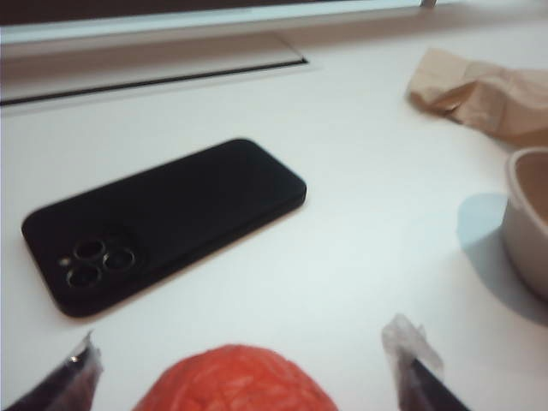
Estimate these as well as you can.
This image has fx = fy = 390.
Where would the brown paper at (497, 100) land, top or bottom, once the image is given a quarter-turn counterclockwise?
Top
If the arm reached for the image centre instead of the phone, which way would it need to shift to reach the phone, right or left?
Left
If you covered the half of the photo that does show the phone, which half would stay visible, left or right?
Right
